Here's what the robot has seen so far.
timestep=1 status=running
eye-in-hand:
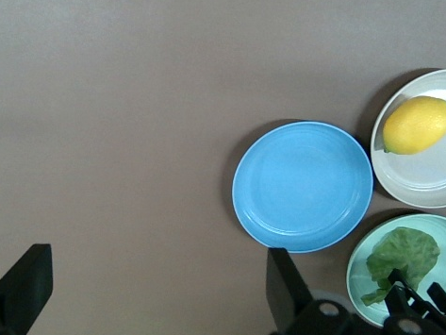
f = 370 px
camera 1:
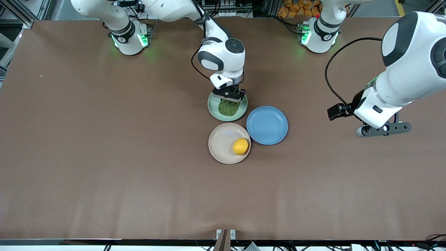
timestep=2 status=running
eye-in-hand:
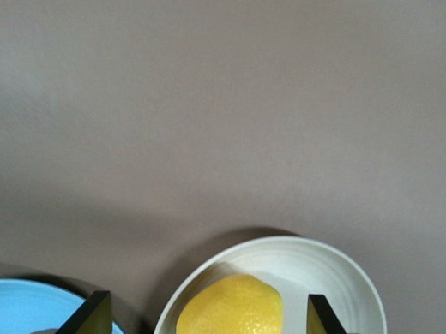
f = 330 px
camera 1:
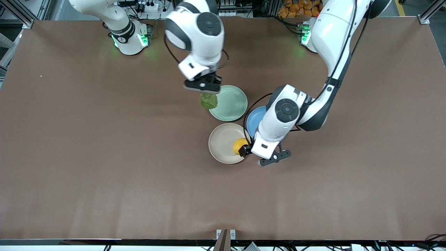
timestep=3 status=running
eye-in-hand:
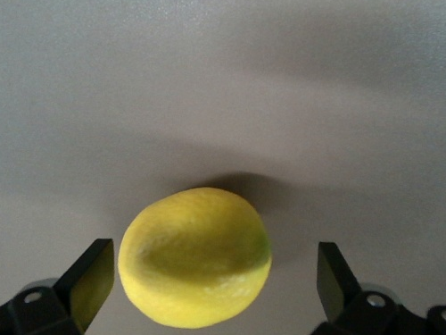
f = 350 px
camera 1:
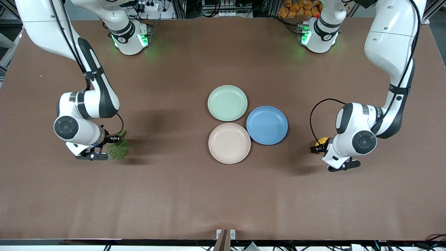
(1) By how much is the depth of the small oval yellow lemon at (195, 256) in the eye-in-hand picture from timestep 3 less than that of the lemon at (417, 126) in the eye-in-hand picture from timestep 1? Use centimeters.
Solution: 30.4 cm
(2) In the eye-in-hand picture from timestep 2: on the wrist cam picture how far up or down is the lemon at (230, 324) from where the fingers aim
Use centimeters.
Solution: 3.3 cm down
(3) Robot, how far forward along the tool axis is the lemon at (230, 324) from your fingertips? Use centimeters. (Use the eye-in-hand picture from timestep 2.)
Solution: about 4.7 cm
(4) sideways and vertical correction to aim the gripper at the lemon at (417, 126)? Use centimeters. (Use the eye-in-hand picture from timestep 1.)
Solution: 30.0 cm right; 3.8 cm up
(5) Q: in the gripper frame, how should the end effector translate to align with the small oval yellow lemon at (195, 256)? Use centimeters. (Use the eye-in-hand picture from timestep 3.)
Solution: 0.8 cm left; 1.0 cm up
